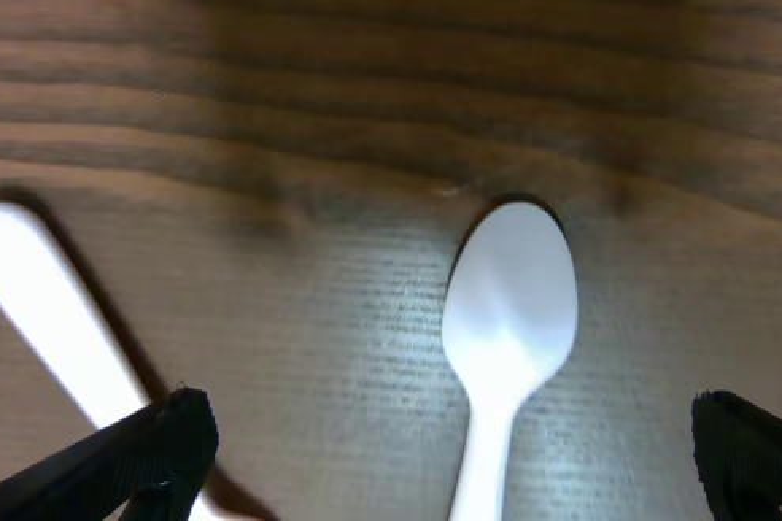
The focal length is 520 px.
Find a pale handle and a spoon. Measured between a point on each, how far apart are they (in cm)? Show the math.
Pale handle: pixel (487, 448), depth: about 14.7 cm
Spoon: pixel (509, 331), depth: about 12.9 cm
Offset in the image plane: about 3.7 cm
Depth offset = 14.7 - 12.9 = 1.8 cm
Distance = sqrt(offset in the image plane^2 + depth offset^2) = sqrt(3.7^2 + 1.8^2) = 4.1 cm
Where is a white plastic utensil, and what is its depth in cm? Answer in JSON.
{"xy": [15, 258], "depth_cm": 13.1}
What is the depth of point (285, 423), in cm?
14.9
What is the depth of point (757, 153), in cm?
12.2
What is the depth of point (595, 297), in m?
0.134
